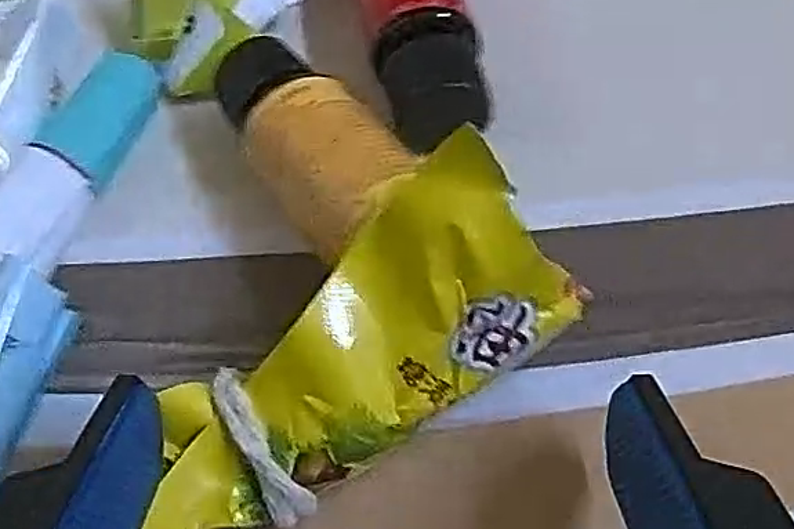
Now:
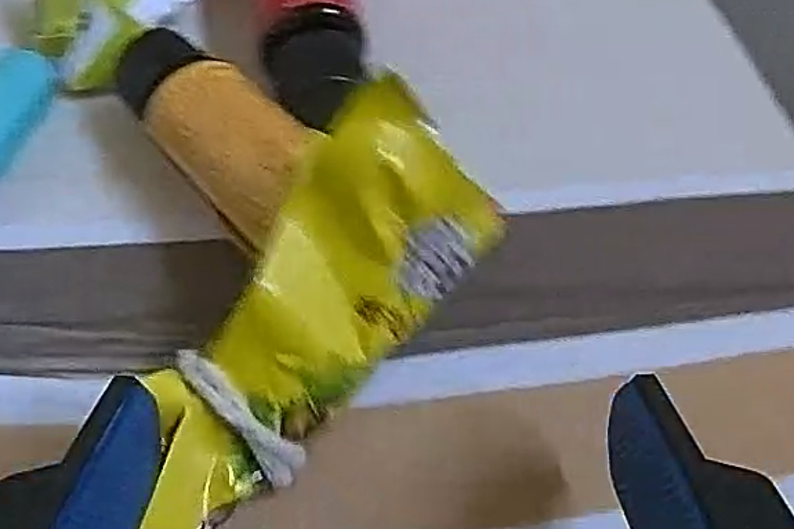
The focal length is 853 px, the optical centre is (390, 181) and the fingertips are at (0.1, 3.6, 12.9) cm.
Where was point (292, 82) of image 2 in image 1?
[407, 87]
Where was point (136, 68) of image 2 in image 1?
[235, 77]
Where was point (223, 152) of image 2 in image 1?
[318, 172]
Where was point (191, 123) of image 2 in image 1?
[287, 142]
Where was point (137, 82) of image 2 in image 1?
[236, 91]
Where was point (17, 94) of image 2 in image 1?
[120, 100]
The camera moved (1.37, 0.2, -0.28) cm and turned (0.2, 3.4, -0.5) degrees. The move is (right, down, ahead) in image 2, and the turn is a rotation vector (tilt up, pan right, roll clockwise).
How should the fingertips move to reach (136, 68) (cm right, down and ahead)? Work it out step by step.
Same point in image 1: (235, 77)
Lens distortion: too large to triangulate
Depth by eye ≈ 16.1 cm
Right of the camera ≈ -5.0 cm
Down from the camera ≈ -2.2 cm
Offset = (right, down, depth) − fingertips = (-5.0, -2.2, 16.1) − (0.1, 3.6, 12.9) = (-5.1, -5.8, 3.2) cm
Between the fingers? no
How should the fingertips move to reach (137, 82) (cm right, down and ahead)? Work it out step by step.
Same point in image 1: (236, 91)
Lens distortion: too large to triangulate
Depth by eye ≈ 15.9 cm
Right of the camera ≈ -4.9 cm
Down from the camera ≈ -1.9 cm
Offset = (right, down, depth) − fingertips = (-4.9, -1.9, 15.9) − (0.1, 3.6, 12.9) = (-5.0, -5.5, 3.0) cm
Between the fingers? no
